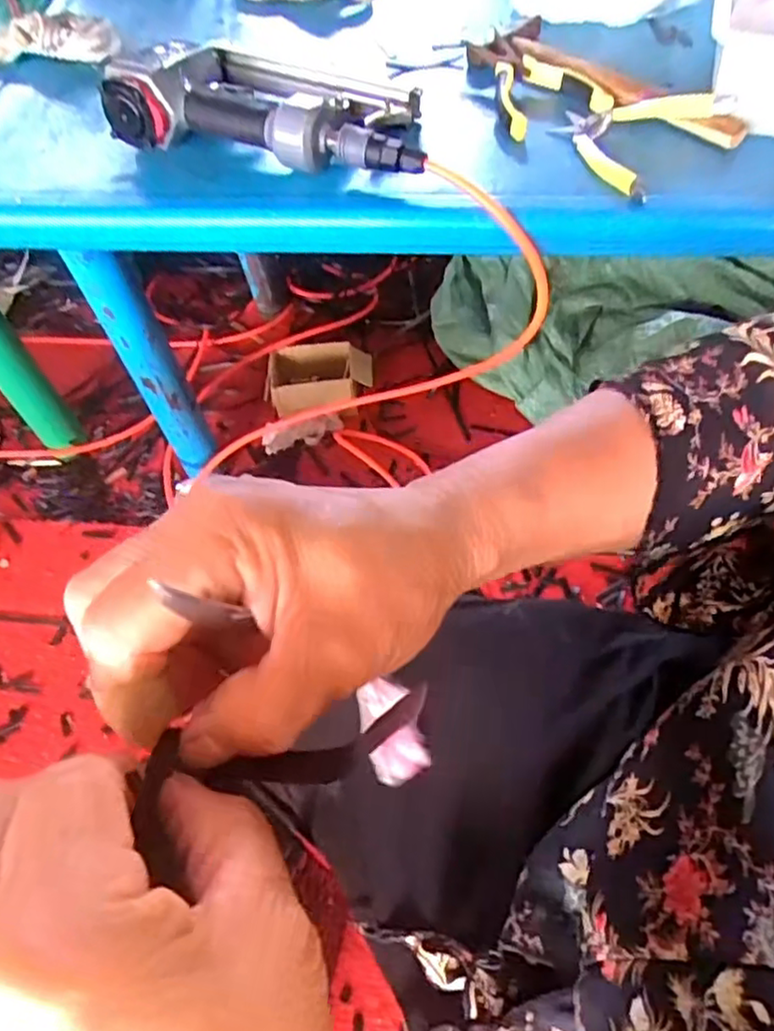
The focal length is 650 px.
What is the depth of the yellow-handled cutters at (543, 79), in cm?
61.7
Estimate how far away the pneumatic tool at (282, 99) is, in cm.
57.3
